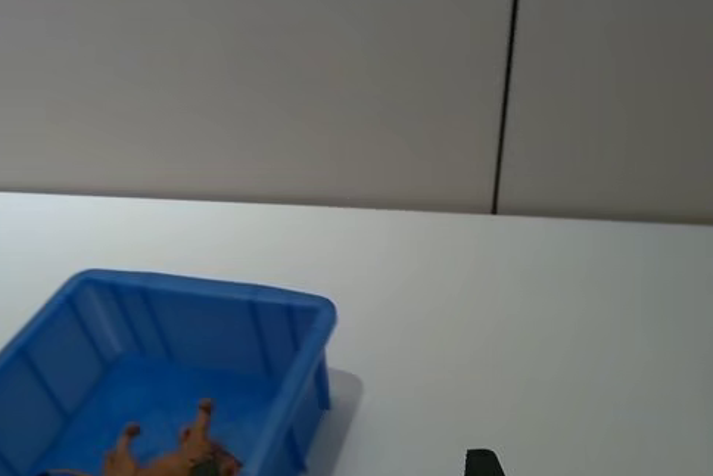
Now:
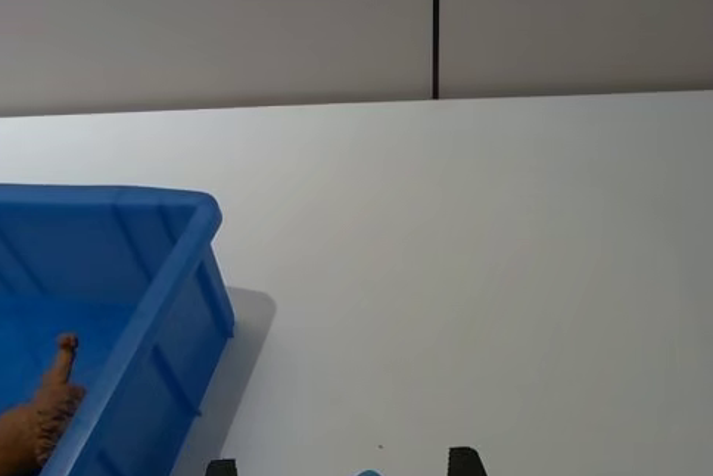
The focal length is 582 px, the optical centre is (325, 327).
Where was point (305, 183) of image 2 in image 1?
[385, 280]
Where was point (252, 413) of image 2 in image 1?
[346, 474]
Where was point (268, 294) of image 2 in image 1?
[357, 374]
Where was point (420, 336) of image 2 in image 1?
[482, 423]
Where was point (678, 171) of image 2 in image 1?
[701, 299]
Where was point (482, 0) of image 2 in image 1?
[542, 142]
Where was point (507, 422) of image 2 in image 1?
out of view
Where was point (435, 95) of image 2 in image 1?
[494, 210]
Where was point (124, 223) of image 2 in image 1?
[254, 313]
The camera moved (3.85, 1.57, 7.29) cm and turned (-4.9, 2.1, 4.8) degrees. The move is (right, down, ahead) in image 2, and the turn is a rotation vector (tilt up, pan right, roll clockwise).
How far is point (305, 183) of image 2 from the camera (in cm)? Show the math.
Same point in image 1: (385, 280)
Lens distortion: small
Without the rotation = (385, 280) rotated by (4.9, -2.1, -4.8) degrees = (358, 226)
Parallax in x = 358 - 305 = 53 px
Pixels from centre = 358 - 325 = 33 px
Depth = (focal length * move right - pixels from centre * move ahead) / parallax = (582 * 3.85 - 33 * 7.29) / 53 = (2240.7 - 240.57) / 53 = 2000.13 / 53 = 37.7 cm
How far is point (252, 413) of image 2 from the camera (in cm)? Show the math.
Same point in image 1: (346, 474)
Lens distortion: small
Without the rotation = (346, 474) rotated by (4.9, -2.1, -4.8) degrees = (334, 421)
Parallax in x = 334 - 252 = 82 px
Pixels from centre = 334 - 325 = 9 px
Depth = (focal length * move right - pixels from centre * move ahead) / parallax = (582 * 3.85 - 9 * 7.29) / 82 = (2240.7 - 65.61) / 82 = 2175.09 / 82 = 26.5 cm
